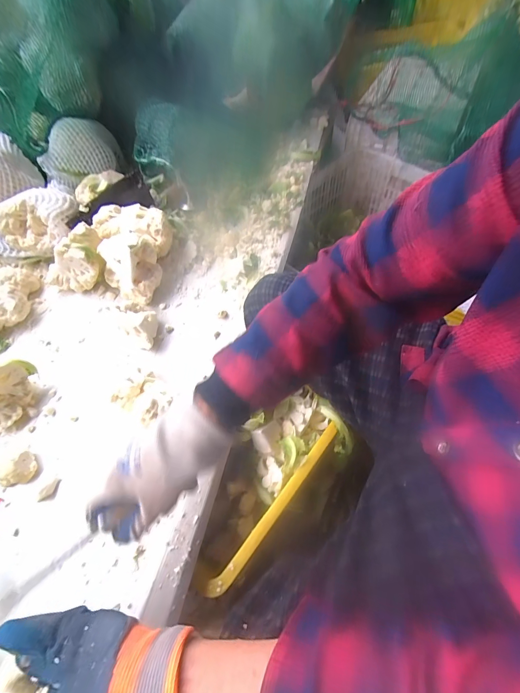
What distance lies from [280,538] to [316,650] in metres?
0.447

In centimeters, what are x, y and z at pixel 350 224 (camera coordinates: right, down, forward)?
(32.5, -43.7, 115.1)

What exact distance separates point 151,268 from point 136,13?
653 mm

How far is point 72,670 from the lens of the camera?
11.29 inches

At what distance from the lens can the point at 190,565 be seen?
0.408 m

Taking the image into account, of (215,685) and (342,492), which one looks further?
(342,492)

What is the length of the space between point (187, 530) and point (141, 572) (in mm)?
66

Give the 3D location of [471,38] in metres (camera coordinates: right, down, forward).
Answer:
(0.631, -0.920, 0.958)

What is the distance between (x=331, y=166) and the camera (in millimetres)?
1070

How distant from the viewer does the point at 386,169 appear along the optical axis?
1116 millimetres

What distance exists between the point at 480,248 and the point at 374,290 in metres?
0.081

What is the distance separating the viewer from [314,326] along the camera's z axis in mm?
285

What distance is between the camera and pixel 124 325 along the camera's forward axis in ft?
1.721

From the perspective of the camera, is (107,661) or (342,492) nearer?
(107,661)

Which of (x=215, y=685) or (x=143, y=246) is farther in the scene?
(x=143, y=246)

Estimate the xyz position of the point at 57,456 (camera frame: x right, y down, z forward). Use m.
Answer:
(-0.291, 0.158, 0.460)

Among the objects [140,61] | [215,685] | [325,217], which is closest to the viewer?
[215,685]

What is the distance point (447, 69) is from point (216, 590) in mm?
1491

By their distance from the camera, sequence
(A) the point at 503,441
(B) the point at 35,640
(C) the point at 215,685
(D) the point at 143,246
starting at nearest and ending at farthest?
(A) the point at 503,441 → (C) the point at 215,685 → (B) the point at 35,640 → (D) the point at 143,246

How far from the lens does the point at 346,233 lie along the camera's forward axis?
116.1 centimetres

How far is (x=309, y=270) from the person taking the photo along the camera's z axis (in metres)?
0.292

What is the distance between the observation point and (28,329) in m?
0.589

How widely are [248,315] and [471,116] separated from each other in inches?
40.29
